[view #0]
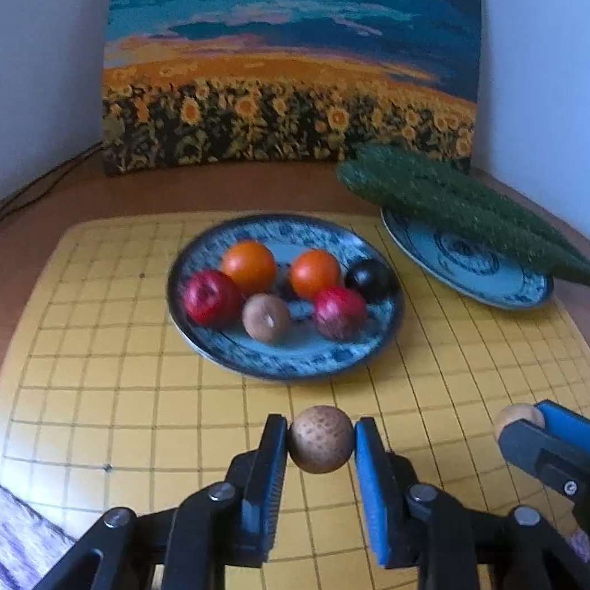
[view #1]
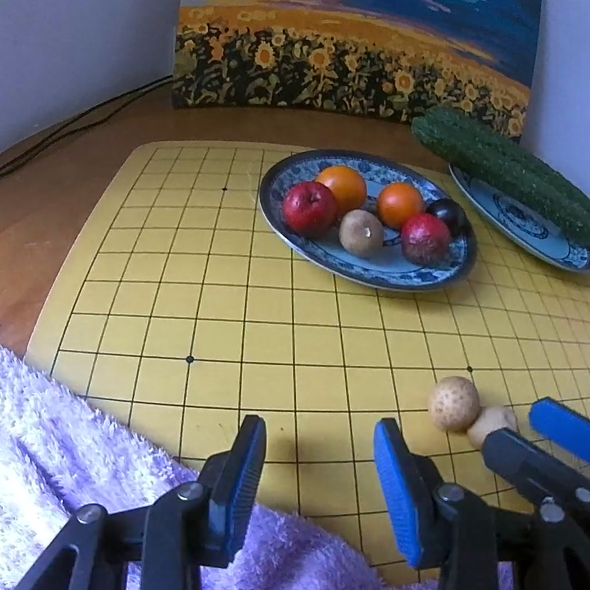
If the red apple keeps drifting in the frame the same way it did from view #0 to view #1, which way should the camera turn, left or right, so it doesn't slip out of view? Right
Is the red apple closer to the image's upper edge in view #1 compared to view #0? Yes
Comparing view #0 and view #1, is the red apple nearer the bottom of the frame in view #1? No
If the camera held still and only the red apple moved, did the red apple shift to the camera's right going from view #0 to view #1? Yes
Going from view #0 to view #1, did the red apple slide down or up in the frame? Up
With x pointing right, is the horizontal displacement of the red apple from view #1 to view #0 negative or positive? Negative
